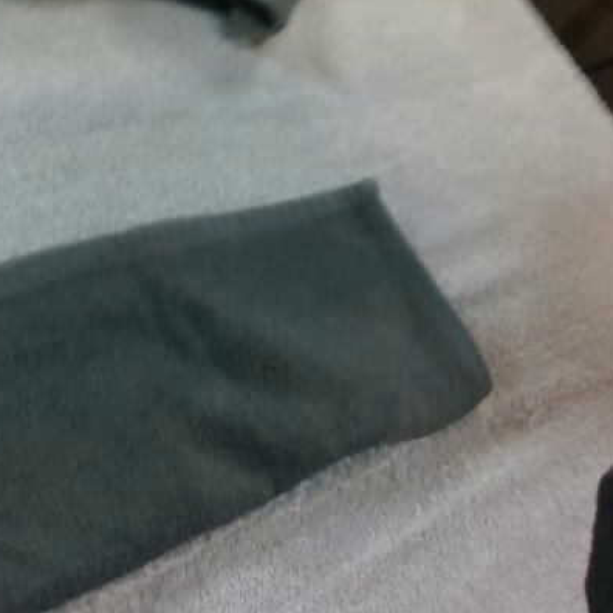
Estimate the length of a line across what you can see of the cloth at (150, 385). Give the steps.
Actual size: about 13.1 cm
Endpoints: (85, 243), (215, 525)
Apparent size = sqrt((215 - 85)^2 + (525 - 243)^2) = 311 px
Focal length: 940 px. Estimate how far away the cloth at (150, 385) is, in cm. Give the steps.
Distance = focal length * actual size / apparent size = 940 * 13.1 / 311 = 39.6 cm
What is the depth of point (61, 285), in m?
0.393
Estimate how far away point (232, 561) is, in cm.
37.1
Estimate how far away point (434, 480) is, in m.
0.436
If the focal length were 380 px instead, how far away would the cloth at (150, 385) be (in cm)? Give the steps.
Distance = focal length * actual size / apparent size = 380 * 13.1 / 311 = 16.0 cm
